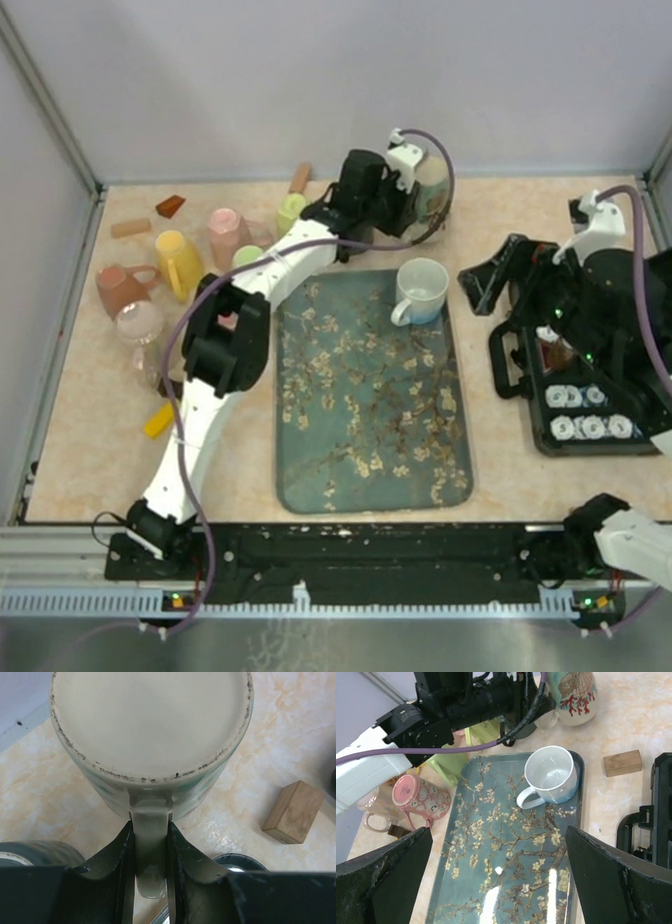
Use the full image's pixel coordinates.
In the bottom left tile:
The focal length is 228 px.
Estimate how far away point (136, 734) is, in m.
0.077
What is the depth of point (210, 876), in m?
0.065
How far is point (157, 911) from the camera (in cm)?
22.8
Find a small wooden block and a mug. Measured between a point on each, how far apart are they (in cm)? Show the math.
Small wooden block: at (293, 811), depth ≈ 22.6 cm
Mug: at (150, 724), depth ≈ 7.7 cm
Offset in the image plane ≈ 14.8 cm
Depth offset = 22.6 - 7.7 = 14.9 cm
Straight-line distance = √(offset in the image plane² + depth offset²) = √(14.8² + 14.9²) = 21.0 cm
